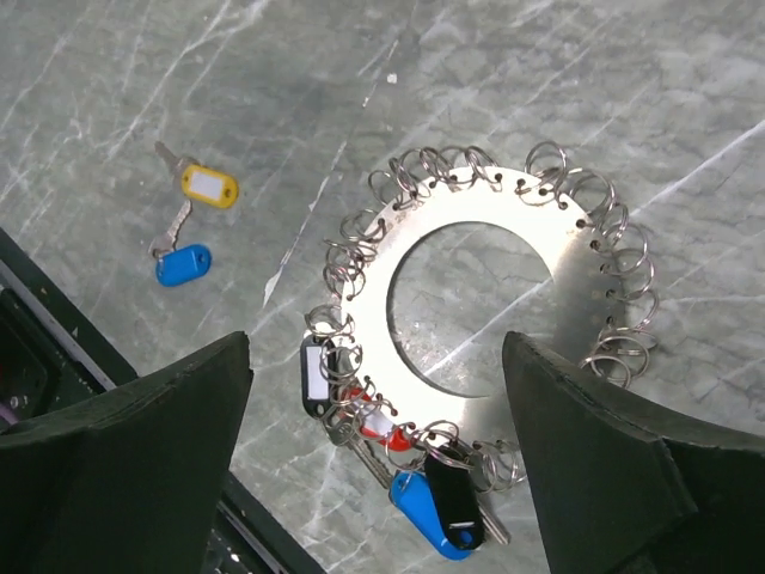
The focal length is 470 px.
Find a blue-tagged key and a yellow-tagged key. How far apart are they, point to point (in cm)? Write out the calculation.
Blue-tagged key: at (182, 266), depth: about 31.6 cm
Yellow-tagged key: at (206, 185), depth: about 31.2 cm
Difference across the image: about 5.6 cm
Depth difference = 31.6 - 31.2 = 0.4 cm
Total distance = sqrt(difference across the image^2 + depth difference^2) = sqrt(5.6^2 + 0.4^2) = 5.6 cm
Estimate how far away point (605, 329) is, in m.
0.205
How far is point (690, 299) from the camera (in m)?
0.193
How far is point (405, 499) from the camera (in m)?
0.234
